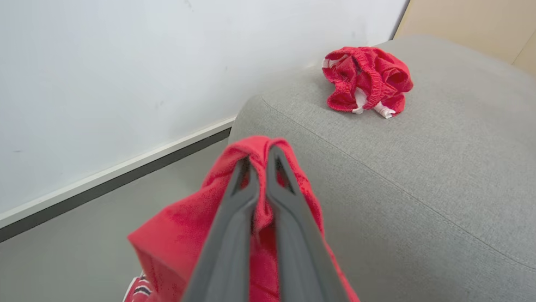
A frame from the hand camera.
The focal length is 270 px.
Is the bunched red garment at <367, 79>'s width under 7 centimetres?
No.
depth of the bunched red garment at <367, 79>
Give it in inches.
17.0 inches.
